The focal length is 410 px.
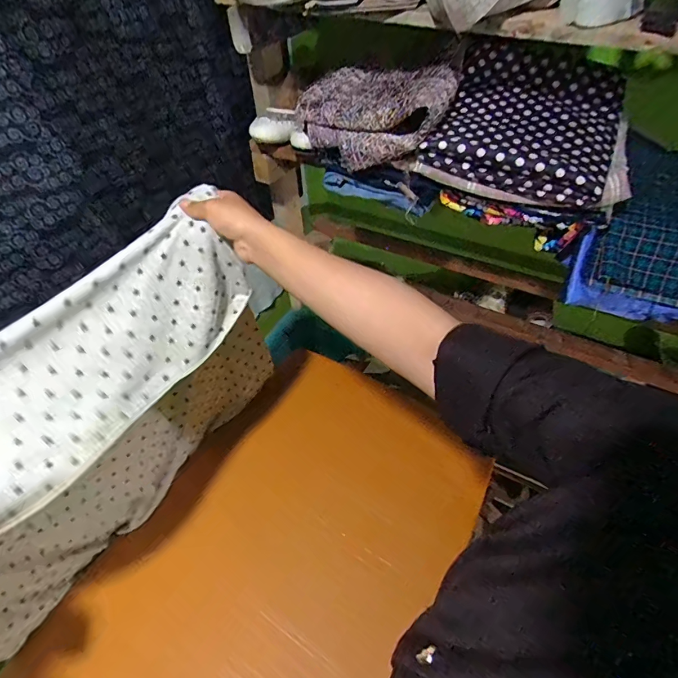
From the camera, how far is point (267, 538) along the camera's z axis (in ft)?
2.177

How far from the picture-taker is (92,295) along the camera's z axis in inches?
16.07

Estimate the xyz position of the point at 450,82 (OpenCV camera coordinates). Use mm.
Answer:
(154, -354, 561)

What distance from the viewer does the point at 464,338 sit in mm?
340

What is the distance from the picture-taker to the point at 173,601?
58.8cm

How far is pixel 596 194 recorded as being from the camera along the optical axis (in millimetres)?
486

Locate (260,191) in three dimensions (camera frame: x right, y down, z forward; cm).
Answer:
(-16.9, -31.7, 87.7)

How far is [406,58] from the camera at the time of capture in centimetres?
62.9

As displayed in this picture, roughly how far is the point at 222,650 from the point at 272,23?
94.3cm

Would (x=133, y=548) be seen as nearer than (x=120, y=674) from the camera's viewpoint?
No

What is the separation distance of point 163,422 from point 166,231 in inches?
12.08

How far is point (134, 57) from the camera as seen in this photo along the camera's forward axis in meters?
0.592

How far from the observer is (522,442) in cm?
29.7

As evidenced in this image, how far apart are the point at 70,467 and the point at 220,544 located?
1.143ft

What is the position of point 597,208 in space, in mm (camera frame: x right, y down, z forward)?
(324, -163, 511)

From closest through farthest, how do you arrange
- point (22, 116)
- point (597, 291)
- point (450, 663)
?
point (450, 663) < point (22, 116) < point (597, 291)

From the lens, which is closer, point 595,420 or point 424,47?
point 595,420

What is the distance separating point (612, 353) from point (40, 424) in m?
0.826

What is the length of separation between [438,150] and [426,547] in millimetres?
578

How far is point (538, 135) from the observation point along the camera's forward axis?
0.538 m

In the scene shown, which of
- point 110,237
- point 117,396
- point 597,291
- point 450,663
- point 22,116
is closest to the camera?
point 450,663

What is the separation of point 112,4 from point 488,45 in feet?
1.694
